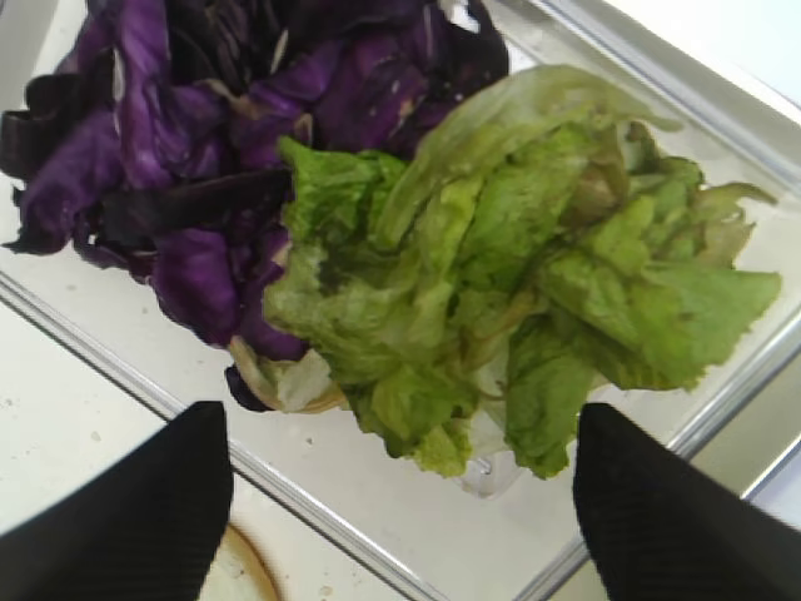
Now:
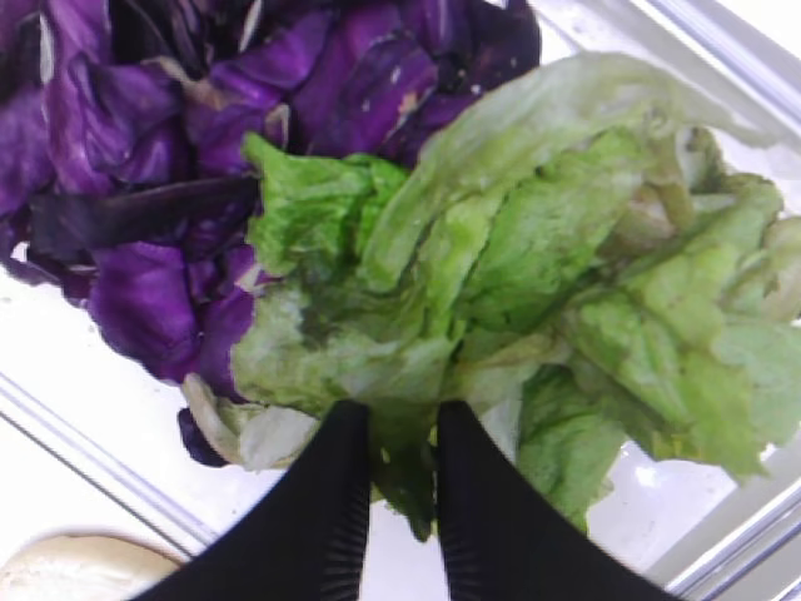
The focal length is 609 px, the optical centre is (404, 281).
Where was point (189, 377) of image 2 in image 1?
[234, 339]
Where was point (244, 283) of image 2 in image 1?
[278, 259]
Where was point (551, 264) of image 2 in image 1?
[523, 232]
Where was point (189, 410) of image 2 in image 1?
[235, 366]
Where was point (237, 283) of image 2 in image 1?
[272, 259]
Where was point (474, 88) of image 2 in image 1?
[458, 96]
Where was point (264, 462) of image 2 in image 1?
[299, 404]
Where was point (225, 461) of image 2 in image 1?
[266, 406]
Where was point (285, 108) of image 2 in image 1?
[309, 116]
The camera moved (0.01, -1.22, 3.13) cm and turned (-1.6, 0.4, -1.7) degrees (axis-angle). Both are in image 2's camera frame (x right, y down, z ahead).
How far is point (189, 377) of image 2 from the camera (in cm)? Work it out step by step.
Same point in image 1: (234, 339)
Lens distortion: small
Corrected for the turn = (234, 339) rotated by (1.6, -0.4, 1.7) degrees = (228, 317)
Parallax in y = 317 − 377 = -60 px
Pixels from centre = 317 − 281 = 36 px
Depth = (focal length × move down − pixels from centre × move ahead) ÷ parallax = (609 × (-1.22) − 36 × 3.13) ÷ (-60) = (-742.98 − 112.68) ÷ (-60) = -855.66 ÷ (-60) = 14.3 cm
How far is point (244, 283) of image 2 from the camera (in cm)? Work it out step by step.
Same point in image 1: (278, 259)
Lens distortion: small
Corrected for the turn = (278, 259) rotated by (1.6, -0.4, 1.7) degrees = (274, 238)
Parallax in y = 238 − 283 = -45 px
Pixels from centre = 238 − 281 = -43 px
Depth = (focal length × move down − pixels from centre × move ahead) ÷ parallax = (609 × (-1.22) − (-43) × 3.13) ÷ (-45) = (-742.98 − (-134.59)) ÷ (-45) = -608.39 ÷ (-45) = 13.5 cm
